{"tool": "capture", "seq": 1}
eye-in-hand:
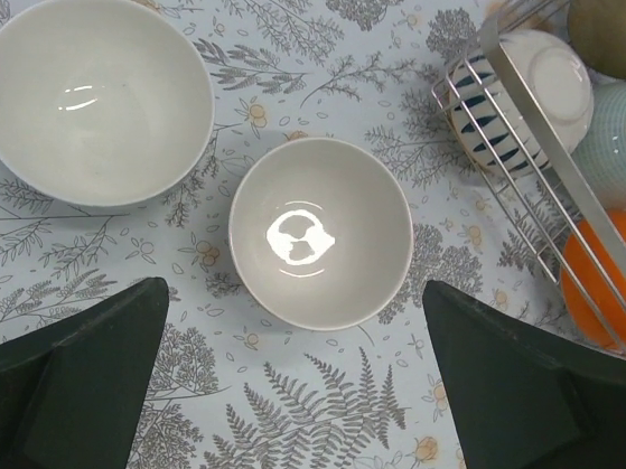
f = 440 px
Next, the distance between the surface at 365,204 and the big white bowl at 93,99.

around 189 millimeters

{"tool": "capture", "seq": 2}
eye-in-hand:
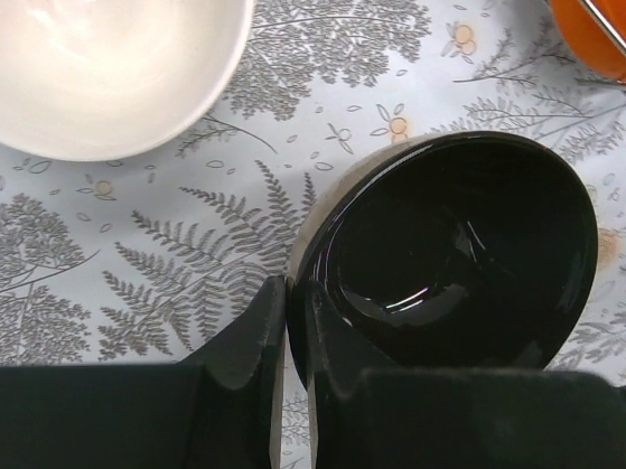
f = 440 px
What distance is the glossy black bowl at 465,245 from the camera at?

around 183 millimeters

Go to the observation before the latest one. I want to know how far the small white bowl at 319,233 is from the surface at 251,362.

around 103 millimeters

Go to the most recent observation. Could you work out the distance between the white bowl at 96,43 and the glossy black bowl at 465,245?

around 181 millimeters

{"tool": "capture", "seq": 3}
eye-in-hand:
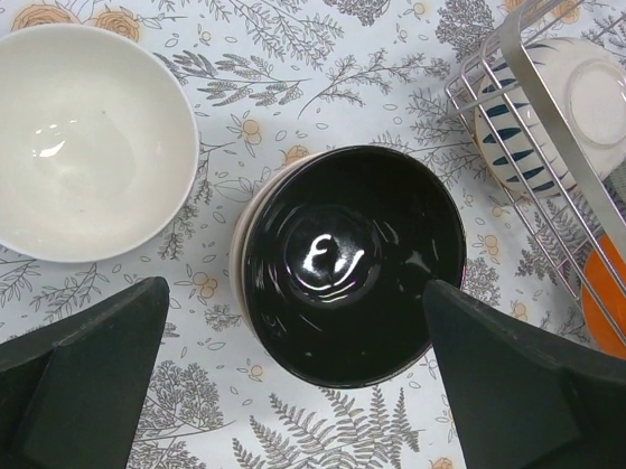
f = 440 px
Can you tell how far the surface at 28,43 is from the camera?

around 208 millimeters

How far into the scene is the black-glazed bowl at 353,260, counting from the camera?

around 245 millimeters

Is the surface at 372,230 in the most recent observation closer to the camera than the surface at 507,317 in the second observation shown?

no

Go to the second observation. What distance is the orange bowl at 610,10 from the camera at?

around 205 millimeters

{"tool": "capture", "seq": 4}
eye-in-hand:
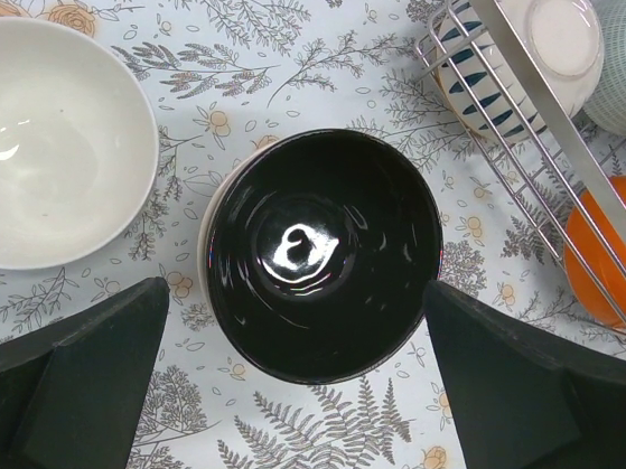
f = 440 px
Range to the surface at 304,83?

around 303 millimeters

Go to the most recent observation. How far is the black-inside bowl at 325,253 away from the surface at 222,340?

around 97 millimeters

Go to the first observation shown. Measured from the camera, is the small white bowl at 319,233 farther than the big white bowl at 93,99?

yes

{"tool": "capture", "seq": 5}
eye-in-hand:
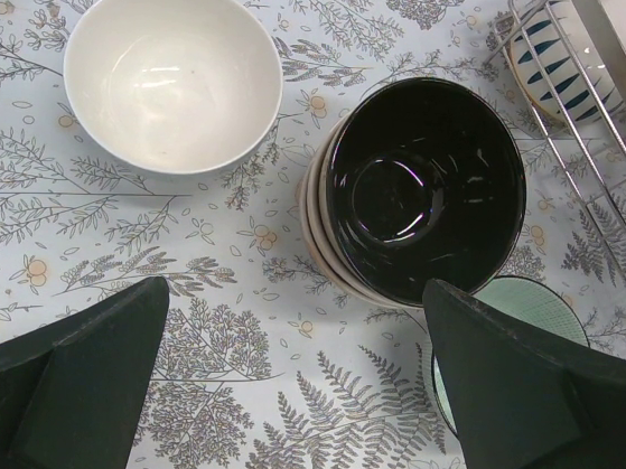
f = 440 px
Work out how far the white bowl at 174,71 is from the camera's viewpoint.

around 282 millimeters

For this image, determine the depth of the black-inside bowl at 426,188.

around 262 millimeters

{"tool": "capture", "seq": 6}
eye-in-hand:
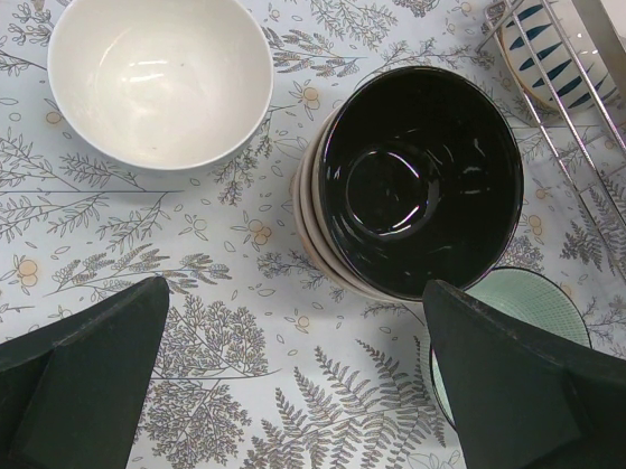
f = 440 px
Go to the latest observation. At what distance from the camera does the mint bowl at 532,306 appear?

around 292 millimeters

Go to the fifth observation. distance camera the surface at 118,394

around 109 millimeters

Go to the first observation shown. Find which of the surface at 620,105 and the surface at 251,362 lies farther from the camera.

the surface at 620,105

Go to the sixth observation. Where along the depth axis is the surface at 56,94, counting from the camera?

around 216 millimeters

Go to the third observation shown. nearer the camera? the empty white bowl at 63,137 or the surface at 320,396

the empty white bowl at 63,137

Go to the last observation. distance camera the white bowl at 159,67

around 275 millimeters

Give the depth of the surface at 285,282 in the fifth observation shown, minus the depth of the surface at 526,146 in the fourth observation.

-53 millimeters

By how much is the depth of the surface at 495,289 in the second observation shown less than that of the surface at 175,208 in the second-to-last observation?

110 millimeters

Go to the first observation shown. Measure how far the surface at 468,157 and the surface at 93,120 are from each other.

around 273 millimeters

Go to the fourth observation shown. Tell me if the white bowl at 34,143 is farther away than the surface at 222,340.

no

